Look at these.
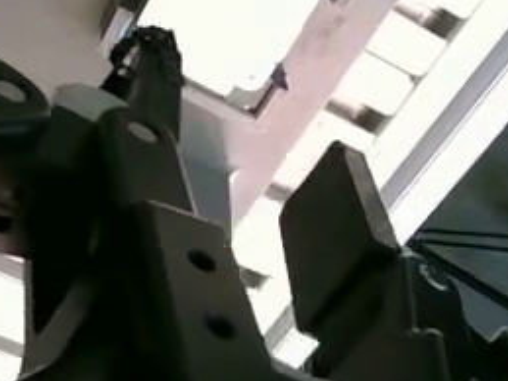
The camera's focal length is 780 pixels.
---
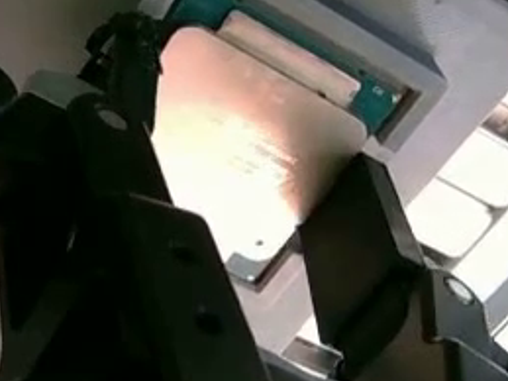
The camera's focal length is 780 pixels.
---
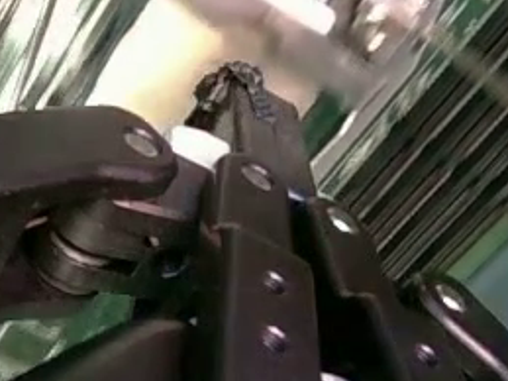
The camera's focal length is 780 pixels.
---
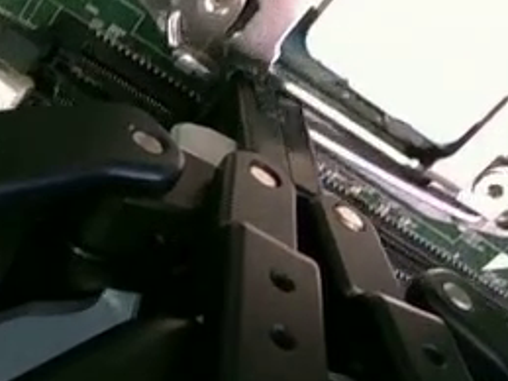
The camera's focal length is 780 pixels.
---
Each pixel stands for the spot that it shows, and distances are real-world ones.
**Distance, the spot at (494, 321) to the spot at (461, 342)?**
Around 0.5 inches, point to point.

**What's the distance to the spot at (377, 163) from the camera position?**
6.5 inches, roughly.

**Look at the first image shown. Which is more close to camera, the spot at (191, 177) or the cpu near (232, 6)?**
That would be the cpu near (232, 6).

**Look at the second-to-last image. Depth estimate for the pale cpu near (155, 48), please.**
That's 6.5 inches.

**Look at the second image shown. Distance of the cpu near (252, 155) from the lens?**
It's 6.1 inches away.

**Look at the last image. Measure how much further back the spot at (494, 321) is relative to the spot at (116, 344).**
I'd say 1.5 inches.

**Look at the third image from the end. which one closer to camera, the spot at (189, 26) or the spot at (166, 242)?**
The spot at (166, 242) is nearer the lens.

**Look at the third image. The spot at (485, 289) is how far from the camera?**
8.2 inches.

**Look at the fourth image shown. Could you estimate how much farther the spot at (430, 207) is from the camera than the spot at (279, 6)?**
Around 1.2 inches deeper.

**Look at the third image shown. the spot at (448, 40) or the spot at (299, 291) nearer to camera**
The spot at (299, 291) is closer.

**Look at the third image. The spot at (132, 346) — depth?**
Depth: 3.3 inches.

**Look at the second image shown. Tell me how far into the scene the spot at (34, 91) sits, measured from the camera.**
It's about 4.6 inches away.

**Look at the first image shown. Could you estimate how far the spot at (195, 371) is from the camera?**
Roughly 3.0 inches.

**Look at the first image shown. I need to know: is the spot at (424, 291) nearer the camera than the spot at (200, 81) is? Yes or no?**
yes

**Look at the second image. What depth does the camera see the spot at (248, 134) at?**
The camera is 6.0 inches from the spot at (248, 134).

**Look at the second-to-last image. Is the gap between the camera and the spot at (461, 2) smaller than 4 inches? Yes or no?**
no

